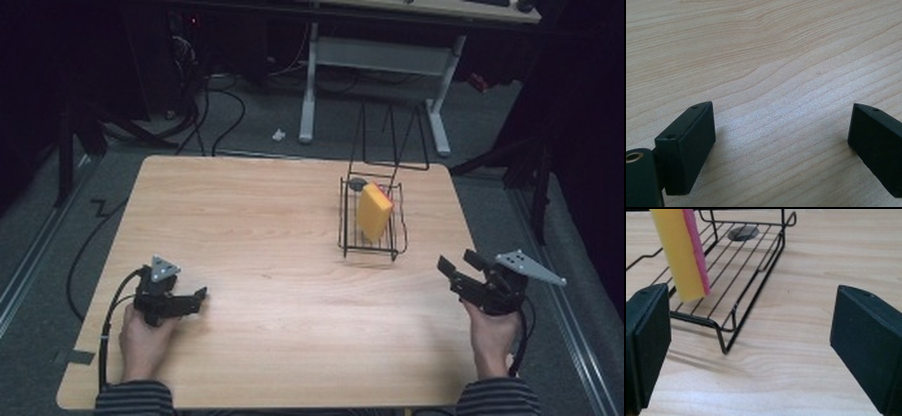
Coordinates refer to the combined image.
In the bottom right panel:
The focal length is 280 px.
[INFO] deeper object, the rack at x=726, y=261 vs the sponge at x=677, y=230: the rack
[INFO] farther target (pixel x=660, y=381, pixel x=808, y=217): pixel x=808, y=217
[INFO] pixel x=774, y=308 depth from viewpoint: 30.3 cm
